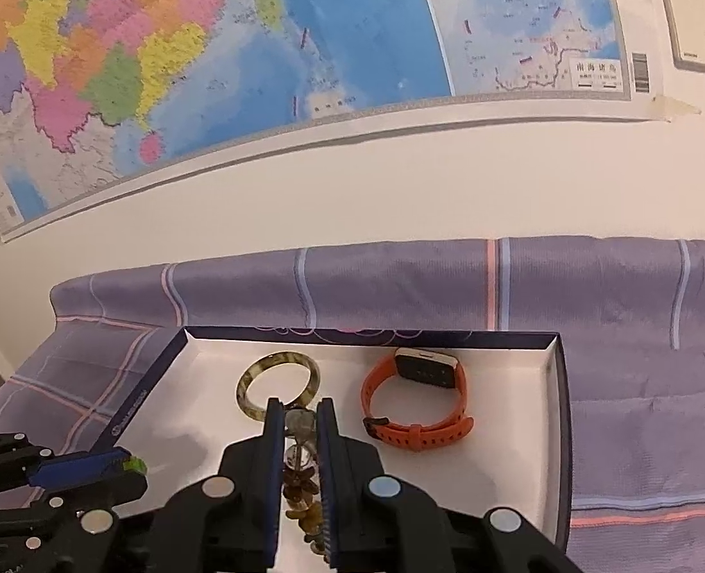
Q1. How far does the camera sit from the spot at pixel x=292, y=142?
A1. 12in

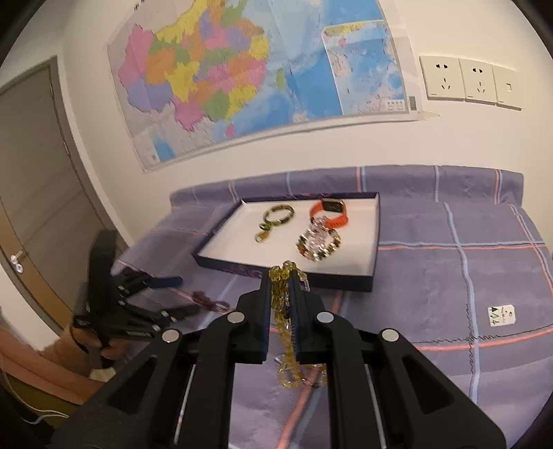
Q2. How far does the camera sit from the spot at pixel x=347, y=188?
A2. 17in

